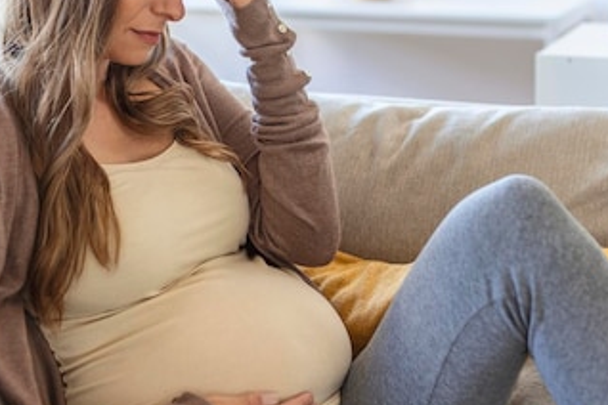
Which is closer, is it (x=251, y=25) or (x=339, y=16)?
(x=251, y=25)

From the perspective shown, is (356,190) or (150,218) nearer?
(150,218)

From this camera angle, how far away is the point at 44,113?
1506 millimetres

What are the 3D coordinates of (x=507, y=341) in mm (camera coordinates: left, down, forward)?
(-189, 129, 1444)

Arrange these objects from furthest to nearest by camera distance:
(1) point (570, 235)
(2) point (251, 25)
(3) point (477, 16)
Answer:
(3) point (477, 16)
(2) point (251, 25)
(1) point (570, 235)

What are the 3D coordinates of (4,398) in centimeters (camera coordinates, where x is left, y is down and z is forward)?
(28, 18, 144)

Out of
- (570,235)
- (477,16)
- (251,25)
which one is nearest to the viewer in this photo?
(570,235)

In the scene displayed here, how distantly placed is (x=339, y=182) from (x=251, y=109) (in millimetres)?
155

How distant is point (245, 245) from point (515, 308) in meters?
0.42

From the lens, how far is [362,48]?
4.31 m

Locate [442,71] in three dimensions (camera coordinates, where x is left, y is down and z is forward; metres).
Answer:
(-0.38, -0.36, 4.24)

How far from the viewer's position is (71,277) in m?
1.52

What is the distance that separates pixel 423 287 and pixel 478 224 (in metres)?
0.10

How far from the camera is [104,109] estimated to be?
165 cm

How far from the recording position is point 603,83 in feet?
9.59

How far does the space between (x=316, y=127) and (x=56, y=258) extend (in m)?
0.38

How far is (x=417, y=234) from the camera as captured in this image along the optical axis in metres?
1.89

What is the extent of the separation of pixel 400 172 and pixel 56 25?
0.55 m

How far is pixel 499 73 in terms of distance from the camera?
417 centimetres

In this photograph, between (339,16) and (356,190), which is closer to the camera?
(356,190)

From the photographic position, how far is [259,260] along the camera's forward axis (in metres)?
1.71

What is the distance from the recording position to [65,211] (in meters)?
1.50

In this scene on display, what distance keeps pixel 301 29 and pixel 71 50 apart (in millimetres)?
2547
